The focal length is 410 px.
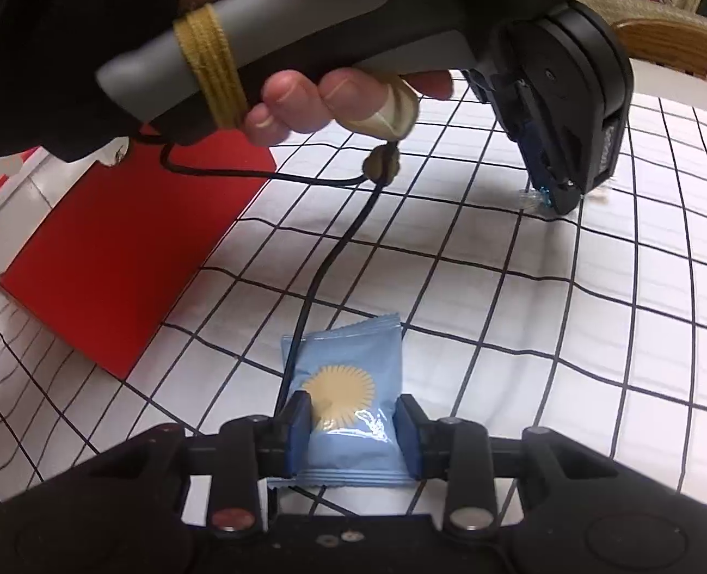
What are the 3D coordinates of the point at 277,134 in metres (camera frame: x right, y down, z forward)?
(-0.024, -0.048, 0.120)

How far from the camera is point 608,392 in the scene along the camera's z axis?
6.13 inches

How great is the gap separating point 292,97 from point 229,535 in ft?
0.36

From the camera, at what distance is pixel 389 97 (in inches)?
4.84

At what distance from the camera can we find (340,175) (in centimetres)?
30.2

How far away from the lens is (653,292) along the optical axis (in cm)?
17.8

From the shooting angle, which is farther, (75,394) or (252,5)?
(75,394)

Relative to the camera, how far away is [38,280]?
0.540 feet

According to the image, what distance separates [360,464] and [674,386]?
6.06 inches

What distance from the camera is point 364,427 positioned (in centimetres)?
13.3

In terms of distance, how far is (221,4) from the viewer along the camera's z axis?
0.09 metres

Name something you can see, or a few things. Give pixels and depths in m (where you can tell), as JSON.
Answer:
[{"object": "light blue snack packet", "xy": [346, 401], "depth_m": 0.143}, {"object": "black cable", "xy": [330, 259]}, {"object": "red box", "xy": [112, 265], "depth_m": 0.207}]

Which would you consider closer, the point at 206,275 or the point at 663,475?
the point at 663,475

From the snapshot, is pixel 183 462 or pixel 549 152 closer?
pixel 183 462

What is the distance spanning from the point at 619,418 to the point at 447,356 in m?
0.09

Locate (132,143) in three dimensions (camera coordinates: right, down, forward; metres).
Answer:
(-0.127, -0.084, 0.200)

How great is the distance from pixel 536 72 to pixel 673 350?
14.9 centimetres

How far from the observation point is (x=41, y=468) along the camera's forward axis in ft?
0.65
